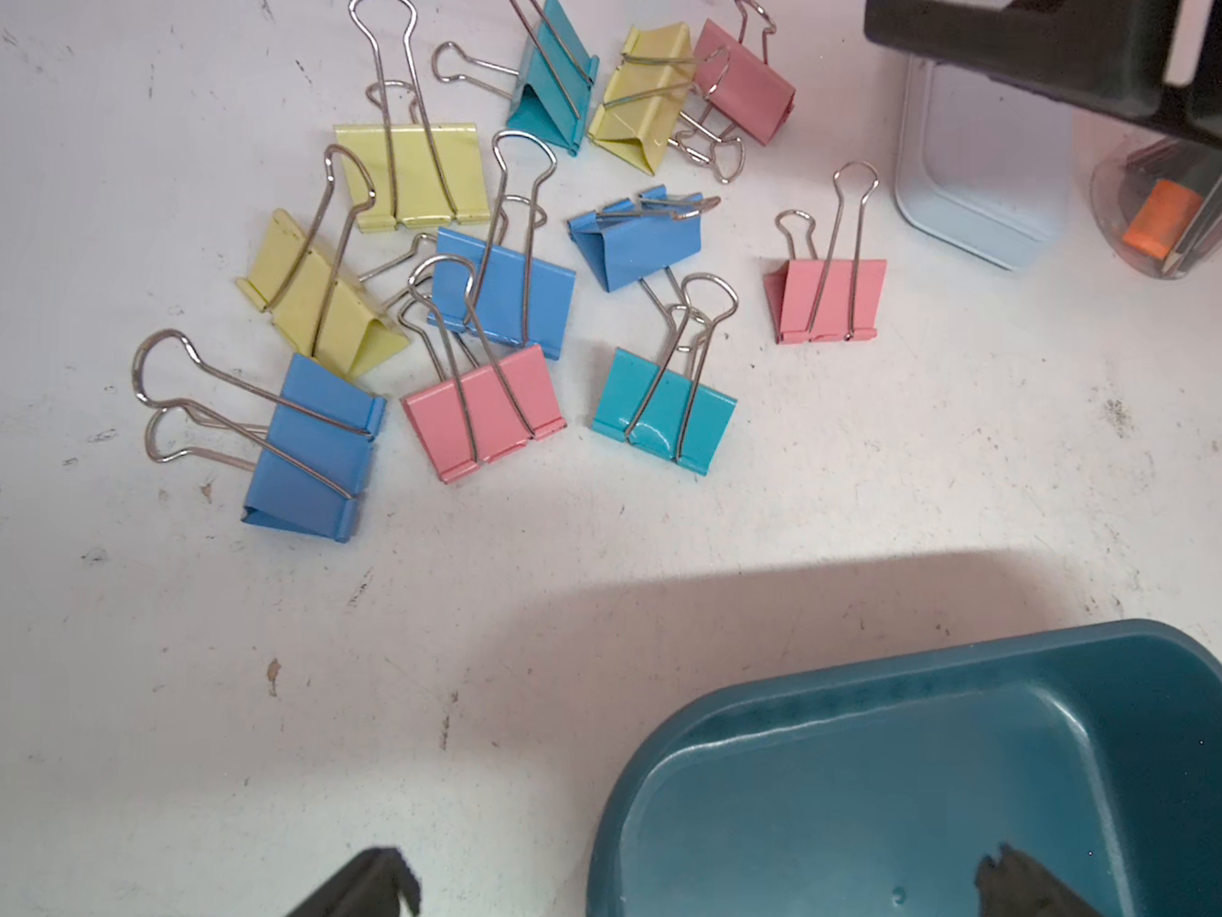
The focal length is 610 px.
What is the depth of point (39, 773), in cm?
17.7
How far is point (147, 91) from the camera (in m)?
0.23
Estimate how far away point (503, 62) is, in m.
0.28
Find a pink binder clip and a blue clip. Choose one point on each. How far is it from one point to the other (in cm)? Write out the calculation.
Pink binder clip: pixel (492, 409), depth ~ 22.7 cm
Blue clip: pixel (632, 238), depth ~ 25.5 cm
Difference across the image ~ 8.7 cm
Depth difference = 25.5 - 22.7 = 2.8 cm
Straight-line distance = sqrt(difference across the image**2 + depth difference**2) = sqrt(8.7**2 + 2.8**2) = 9.1 cm
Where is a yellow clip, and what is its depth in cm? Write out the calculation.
Position in the image: (632, 127)
Edges: (612, 76), (682, 105)
Apparent span = sqrt((682 - 612)**2 + (105 - 76)**2) = 76 px
Real span ~ 3.4 cm
Distance from the camera = focal length * real span / apparent span = 610 * 3.4 / 76 = 27.3 cm
